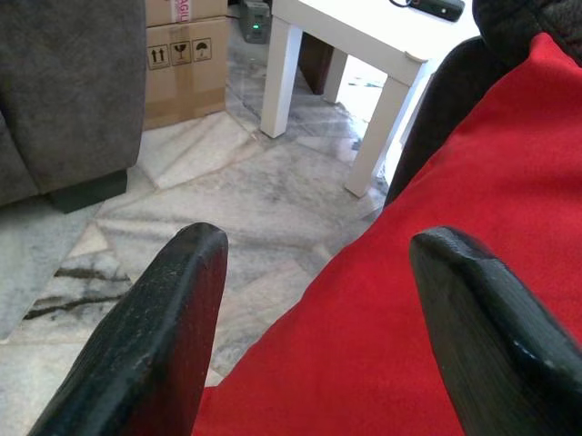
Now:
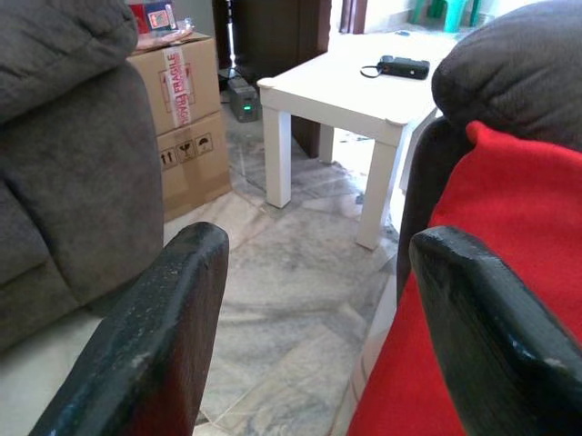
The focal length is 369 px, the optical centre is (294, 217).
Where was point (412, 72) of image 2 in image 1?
[444, 10]
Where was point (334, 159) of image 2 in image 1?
[338, 100]
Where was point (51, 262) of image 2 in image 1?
[7, 135]
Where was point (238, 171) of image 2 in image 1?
[235, 92]
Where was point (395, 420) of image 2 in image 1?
[351, 350]
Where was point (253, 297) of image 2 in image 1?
[227, 221]
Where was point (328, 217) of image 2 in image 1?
[321, 157]
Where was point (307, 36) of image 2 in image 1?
out of view
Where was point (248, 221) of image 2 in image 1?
[236, 145]
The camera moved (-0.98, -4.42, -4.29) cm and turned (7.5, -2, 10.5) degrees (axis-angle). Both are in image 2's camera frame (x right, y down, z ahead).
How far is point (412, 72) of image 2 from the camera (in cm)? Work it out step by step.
Match in image 1: (444, 10)
Lens distortion: small
Corrected for the turn = (444, 10) rotated by (-7.5, 2, -10.5) degrees = (415, 44)
Shift in y = 44 - 72 = -28 px
Pixels from centre = 44 - 217 = -173 px
Depth = (focal length × move down - pixels from centre × move ahead) / shift = (369 × (-4.42) - (-173) × (-4.29)) / (-28) = (-1630.98 - 742.17) / (-28) = -2373.15 / (-28) = 84.8 cm
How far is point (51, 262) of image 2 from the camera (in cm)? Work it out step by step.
Match in image 1: (7, 135)
Lens distortion: small
Corrected for the turn = (7, 135) rotated by (-7.5, 2, -10.5) degrees = (25, 236)
Shift in x = 25 - 51 = -26 px
Pixels from centre = 25 - 294 = -269 px
Depth = (focal length × move right - pixels from centre × move ahead) / shift = (369 × (-0.98) - (-269) × (-4.29)) / (-26) = (-361.62 - 1154.01) / (-26) = -1515.63 / (-26) = 58.3 cm
